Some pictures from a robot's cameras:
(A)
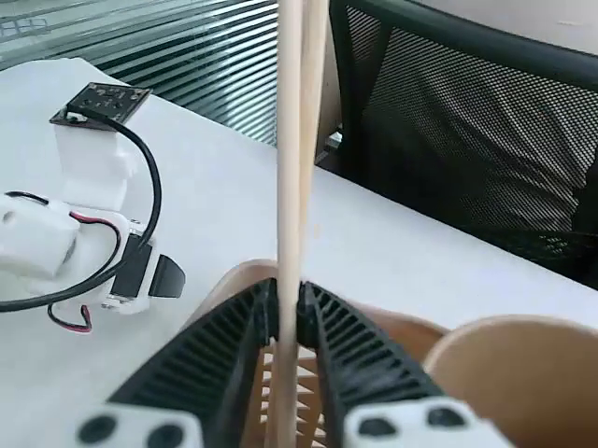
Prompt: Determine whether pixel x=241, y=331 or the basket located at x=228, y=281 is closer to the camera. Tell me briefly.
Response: Should be pixel x=241, y=331.

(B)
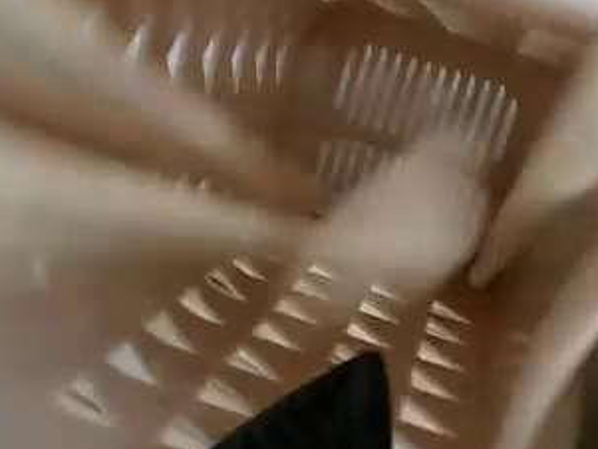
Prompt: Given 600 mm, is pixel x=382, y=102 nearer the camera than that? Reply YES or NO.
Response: YES

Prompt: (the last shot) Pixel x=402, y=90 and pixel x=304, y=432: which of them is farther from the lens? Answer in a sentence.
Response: Pixel x=402, y=90 is deeper.

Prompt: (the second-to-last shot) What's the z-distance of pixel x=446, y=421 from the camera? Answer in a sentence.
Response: The camera is 75 mm from pixel x=446, y=421.

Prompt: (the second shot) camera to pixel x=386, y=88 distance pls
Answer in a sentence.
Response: It's about 252 mm away.

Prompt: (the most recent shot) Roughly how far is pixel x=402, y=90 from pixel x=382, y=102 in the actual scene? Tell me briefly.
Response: Approximately 6 mm.

